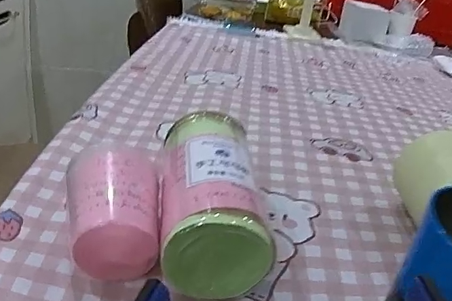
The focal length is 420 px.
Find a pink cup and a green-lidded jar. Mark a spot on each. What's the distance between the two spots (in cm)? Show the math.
Pink cup: at (111, 183), depth ≈ 23.6 cm
Green-lidded jar: at (216, 238), depth ≈ 22.2 cm
Offset across the image ≈ 7.3 cm
Depth offset = 23.6 − 22.2 = 1.4 cm
Total distance = √(offset across the image² + depth offset²) = √(7.3² + 1.4²) = 7.4 cm
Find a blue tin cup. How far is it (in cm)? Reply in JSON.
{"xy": [446, 253], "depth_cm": 15.2}
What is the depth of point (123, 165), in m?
0.249
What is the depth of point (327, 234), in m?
0.326
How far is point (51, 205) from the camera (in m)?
0.287
